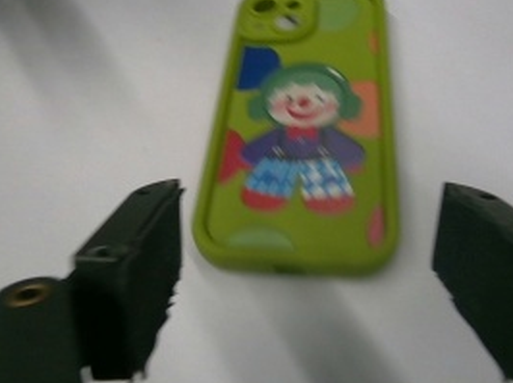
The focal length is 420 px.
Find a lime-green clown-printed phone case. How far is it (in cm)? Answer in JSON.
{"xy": [297, 212], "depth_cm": 15.4}
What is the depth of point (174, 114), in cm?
20.3
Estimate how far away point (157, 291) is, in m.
0.080
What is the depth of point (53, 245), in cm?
17.4
